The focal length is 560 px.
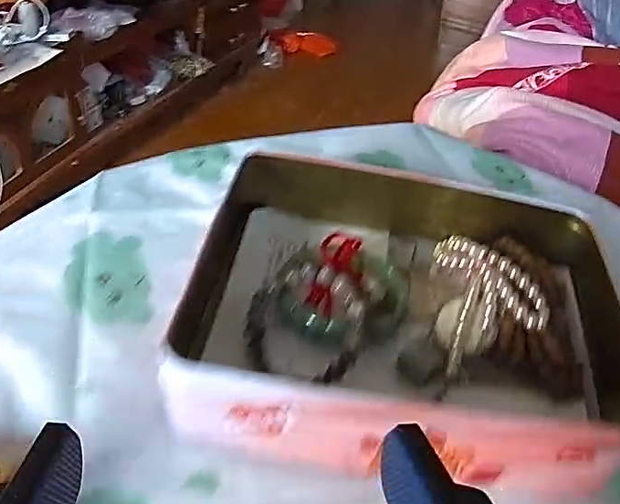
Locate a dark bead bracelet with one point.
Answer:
[297, 351]

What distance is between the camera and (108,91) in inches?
55.97

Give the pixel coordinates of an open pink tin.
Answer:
(404, 411)

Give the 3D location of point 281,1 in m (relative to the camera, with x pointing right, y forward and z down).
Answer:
(-0.106, 2.546, -1.216)

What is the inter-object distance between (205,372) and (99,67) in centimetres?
140.0

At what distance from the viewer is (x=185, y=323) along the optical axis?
8.52 inches

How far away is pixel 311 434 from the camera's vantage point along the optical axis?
0.200m

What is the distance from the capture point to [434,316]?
27.5 cm

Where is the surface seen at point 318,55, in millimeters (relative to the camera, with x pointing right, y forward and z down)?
(51, 2256, -818)

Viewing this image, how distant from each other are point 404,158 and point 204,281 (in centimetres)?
19.9

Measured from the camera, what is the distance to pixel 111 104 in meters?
1.438

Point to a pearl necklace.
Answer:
[491,277]

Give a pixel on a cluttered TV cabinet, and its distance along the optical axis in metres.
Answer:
(58, 86), 1.179 metres

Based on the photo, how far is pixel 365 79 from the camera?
2.105 meters

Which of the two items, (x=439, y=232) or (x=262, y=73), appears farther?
(x=262, y=73)

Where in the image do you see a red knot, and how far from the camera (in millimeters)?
(322, 289), 260 millimeters

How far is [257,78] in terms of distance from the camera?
1.991m

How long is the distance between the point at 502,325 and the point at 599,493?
0.298ft

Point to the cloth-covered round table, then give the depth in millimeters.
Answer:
(78, 333), 246 millimeters

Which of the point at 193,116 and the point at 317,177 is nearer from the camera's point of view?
the point at 317,177

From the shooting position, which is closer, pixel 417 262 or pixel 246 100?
pixel 417 262

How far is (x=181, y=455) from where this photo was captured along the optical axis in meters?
0.209

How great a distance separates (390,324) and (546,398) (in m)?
0.085
